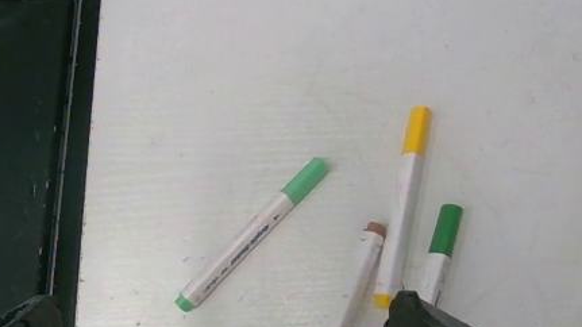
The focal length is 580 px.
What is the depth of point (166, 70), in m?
0.390
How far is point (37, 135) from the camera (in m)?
0.397
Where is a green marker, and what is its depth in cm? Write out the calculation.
Position in the image: (296, 188)
Edges: (180, 307), (324, 161)
Span in the image = √((324 - 180)² + (307 - 161)²) = 205 px
Actual span ≈ 12.4 cm
Distance from the camera = focal length × actual span / span in the image = 580 × 12.4 / 205 = 35.1 cm
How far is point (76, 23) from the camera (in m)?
0.410
